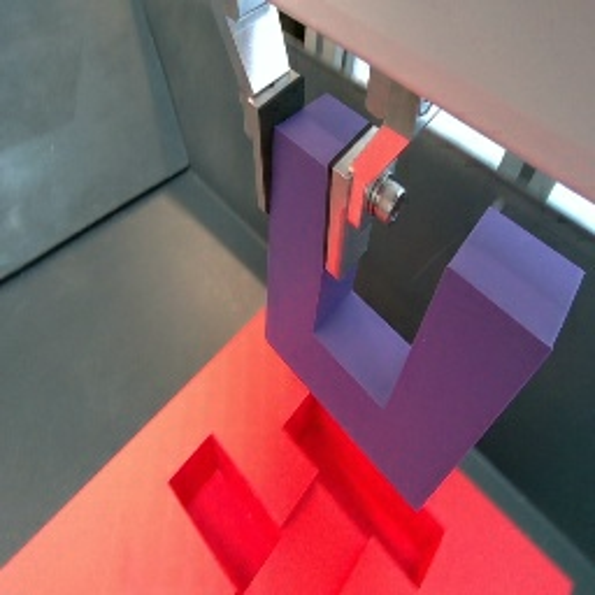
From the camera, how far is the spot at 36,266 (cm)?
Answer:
35.9 cm
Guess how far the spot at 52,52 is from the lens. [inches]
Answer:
14.8 in
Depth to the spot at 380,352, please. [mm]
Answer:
167 mm
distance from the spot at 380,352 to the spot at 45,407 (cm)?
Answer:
27.1 cm
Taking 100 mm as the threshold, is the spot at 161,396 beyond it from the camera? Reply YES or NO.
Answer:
YES
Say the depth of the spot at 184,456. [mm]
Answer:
224 mm
